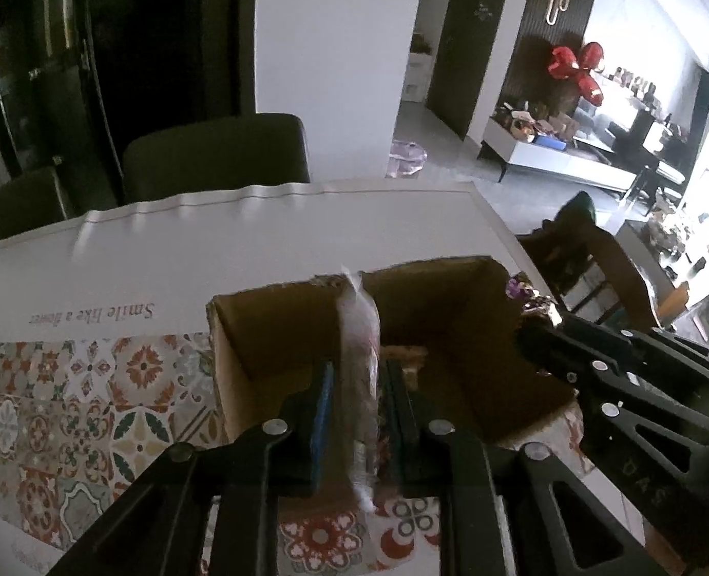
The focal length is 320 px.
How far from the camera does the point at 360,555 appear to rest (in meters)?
0.213

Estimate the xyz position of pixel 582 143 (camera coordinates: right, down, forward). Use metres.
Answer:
(2.116, -1.347, 2.140)

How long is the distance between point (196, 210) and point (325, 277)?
381 mm

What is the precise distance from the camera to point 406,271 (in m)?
0.234

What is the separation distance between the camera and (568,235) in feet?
1.816

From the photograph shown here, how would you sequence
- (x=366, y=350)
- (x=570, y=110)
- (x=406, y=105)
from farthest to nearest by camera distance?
(x=406, y=105)
(x=570, y=110)
(x=366, y=350)

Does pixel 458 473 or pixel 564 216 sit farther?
pixel 564 216

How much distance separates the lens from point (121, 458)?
231 mm

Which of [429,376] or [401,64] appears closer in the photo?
[429,376]

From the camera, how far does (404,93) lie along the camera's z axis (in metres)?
2.926

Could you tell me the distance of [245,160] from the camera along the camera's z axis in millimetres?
520

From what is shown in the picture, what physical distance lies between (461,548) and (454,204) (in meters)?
0.575

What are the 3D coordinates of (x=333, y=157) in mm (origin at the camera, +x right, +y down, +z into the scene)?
(-95, -584, 1327)

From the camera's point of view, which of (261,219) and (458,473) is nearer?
(458,473)

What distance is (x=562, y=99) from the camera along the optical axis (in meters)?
1.731

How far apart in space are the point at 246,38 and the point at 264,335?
111.9cm

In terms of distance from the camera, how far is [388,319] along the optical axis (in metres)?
0.277

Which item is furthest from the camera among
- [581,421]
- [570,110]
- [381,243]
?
[570,110]

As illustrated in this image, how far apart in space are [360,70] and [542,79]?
1.791m

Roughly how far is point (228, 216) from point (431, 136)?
2495 mm

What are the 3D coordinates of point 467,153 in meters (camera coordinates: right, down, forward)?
(0.944, -1.120, 2.345)

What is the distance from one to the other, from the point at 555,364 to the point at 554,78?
2.718 metres

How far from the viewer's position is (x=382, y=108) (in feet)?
3.858
